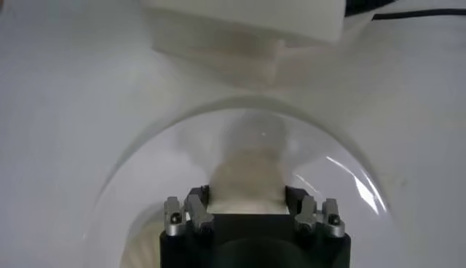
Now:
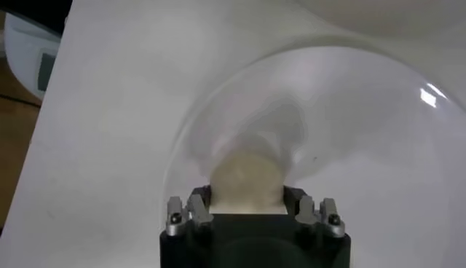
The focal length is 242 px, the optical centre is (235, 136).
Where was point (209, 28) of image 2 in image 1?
[115, 105]
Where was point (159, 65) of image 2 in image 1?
[70, 147]
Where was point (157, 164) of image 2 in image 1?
[77, 246]
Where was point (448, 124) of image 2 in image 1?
[338, 157]
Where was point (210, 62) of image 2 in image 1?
[120, 136]
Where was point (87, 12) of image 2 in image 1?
out of view
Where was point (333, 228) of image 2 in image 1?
on the gripper
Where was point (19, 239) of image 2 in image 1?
out of view
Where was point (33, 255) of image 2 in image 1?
out of view
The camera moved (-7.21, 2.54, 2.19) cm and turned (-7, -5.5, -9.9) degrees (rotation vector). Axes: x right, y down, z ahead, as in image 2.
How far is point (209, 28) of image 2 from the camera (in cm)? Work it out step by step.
In image 1: (115, 105)
Lens distortion: small
With the camera's turn undone = (115, 105) rotated by (7, 5.5, 9.9) degrees = (149, 58)
Parallax in x = 149 - 209 = -60 px
Pixels from centre = 149 - 235 = -86 px
Depth = (focal length * move right - pixels from centre * move ahead) / parallax = (242 * (-7.21) - (-86) * 2.19) / (-60) = (-1744.82 - (-188.34)) / (-60) = -1556.48 / (-60) = 25.9 cm
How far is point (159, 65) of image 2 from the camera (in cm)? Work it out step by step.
In image 1: (70, 147)
Lens distortion: small
With the camera's turn undone = (70, 147) rotated by (7, 5.5, 9.9) degrees = (104, 92)
Parallax in x = 104 - 159 = -55 px
Pixels from centre = 104 - 235 = -131 px
Depth = (focal length * move right - pixels from centre * move ahead) / parallax = (242 * (-7.21) - (-131) * 2.19) / (-55) = (-1744.82 - (-286.89)) / (-55) = -1457.93 / (-55) = 26.5 cm
